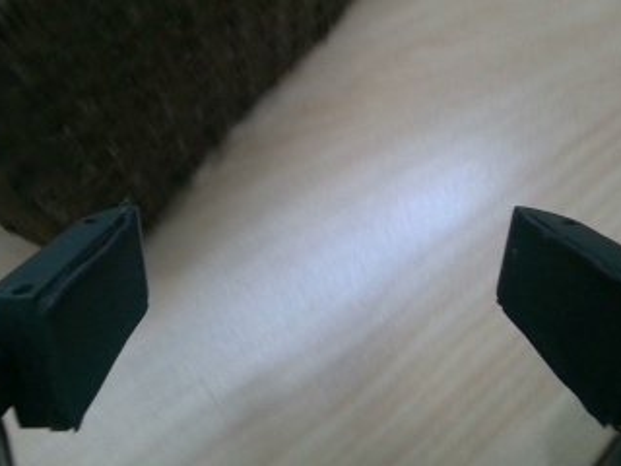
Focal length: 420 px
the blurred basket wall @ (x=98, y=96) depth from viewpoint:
147 mm
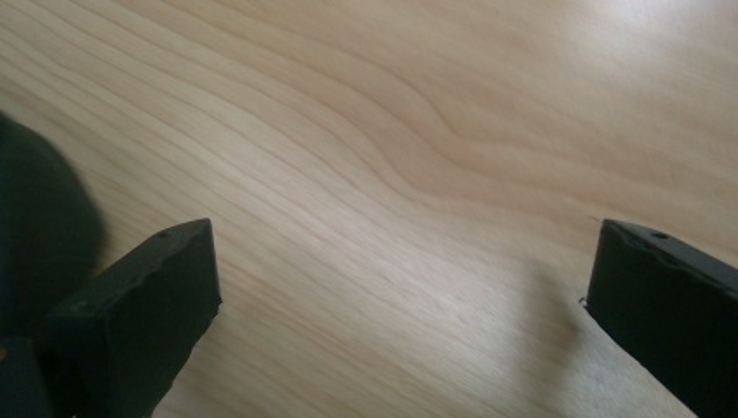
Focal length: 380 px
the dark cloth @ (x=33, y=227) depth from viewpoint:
110 mm
